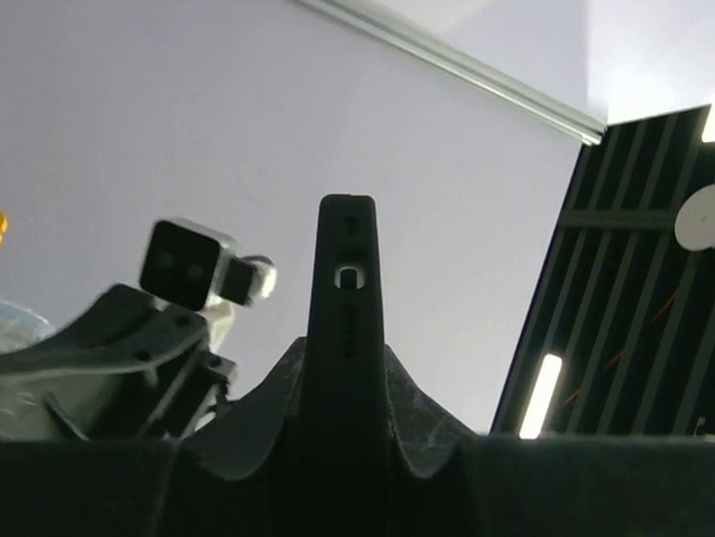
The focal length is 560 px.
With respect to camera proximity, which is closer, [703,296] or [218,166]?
[218,166]

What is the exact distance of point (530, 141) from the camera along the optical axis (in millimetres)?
981

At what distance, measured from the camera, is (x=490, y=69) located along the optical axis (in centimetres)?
90.9

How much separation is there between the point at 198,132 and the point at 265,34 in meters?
0.172

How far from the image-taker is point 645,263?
2355 mm

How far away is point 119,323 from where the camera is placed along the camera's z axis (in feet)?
0.810

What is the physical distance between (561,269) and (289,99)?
2262mm

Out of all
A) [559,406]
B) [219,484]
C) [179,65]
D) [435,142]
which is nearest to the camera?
[219,484]

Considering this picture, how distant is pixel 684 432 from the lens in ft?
6.423

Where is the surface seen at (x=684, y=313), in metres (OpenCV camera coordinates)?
(1.180, 0.163, 2.037)

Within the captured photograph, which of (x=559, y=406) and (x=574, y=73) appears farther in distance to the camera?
(x=559, y=406)

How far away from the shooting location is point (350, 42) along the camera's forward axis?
0.855 meters

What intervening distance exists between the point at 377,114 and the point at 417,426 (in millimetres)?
841

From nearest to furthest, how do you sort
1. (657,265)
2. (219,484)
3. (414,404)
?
(219,484), (414,404), (657,265)

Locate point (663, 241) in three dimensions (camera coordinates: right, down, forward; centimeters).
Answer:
(120.7, -10.5, 223.1)

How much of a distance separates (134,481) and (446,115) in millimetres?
940

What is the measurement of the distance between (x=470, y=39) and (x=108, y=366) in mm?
776

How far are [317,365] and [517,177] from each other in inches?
37.44

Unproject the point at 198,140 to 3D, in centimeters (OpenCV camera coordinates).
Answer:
(-22.6, -18.2, 79.6)

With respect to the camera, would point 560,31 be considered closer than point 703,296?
Yes

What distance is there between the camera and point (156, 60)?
30.16 inches

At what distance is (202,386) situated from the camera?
26.3cm

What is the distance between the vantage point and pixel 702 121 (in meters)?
2.182
